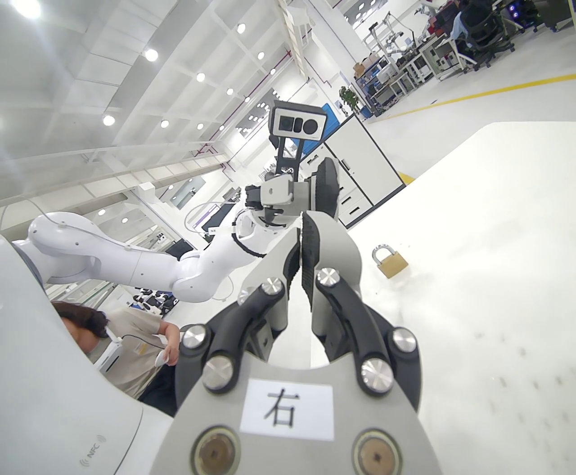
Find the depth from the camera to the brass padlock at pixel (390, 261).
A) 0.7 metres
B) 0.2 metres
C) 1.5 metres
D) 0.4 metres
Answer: D
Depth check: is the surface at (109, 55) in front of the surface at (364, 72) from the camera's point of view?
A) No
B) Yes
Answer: B
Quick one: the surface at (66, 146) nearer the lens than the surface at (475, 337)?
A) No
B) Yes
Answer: A
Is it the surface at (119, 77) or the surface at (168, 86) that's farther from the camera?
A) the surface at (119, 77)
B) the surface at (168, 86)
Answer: B
